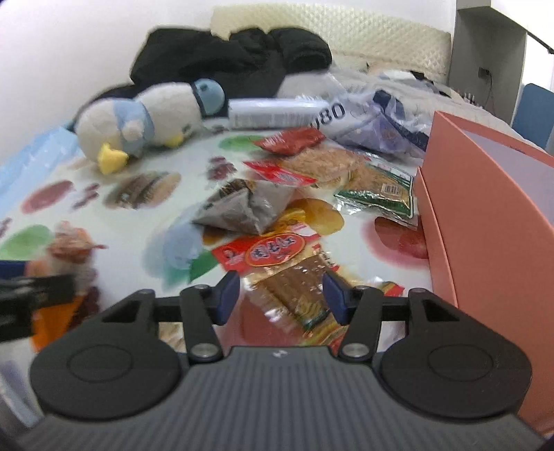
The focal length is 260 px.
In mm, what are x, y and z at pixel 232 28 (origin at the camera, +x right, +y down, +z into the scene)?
(-366, -1398, 1542)

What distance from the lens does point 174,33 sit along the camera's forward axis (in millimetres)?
531

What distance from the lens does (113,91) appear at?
57.7 centimetres

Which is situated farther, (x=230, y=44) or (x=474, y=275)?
(x=230, y=44)

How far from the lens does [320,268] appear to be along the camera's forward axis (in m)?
0.208

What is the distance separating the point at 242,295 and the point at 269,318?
29mm

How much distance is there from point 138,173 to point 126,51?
1.662m

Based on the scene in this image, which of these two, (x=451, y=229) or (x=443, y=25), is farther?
(x=443, y=25)

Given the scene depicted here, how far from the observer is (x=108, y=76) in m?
1.215

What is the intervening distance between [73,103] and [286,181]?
4.949ft

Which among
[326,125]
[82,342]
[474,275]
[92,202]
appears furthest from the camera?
[326,125]

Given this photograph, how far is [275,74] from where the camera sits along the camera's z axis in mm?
605

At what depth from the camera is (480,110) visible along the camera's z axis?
0.769 metres

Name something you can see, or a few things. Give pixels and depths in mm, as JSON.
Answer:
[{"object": "grey triangular pouch", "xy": [239, 206], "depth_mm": 230}, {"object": "small red sachet", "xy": [289, 141], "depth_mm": 403}, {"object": "crumpled printed plastic bag", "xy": [374, 121], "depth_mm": 386}, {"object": "green-edged packet", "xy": [381, 194], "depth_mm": 288}]

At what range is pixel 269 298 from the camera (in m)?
0.183

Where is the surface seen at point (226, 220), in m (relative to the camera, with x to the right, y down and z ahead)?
(-0.050, 0.005, 0.233)

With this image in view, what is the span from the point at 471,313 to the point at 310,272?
0.128 m

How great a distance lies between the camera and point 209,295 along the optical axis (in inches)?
3.75
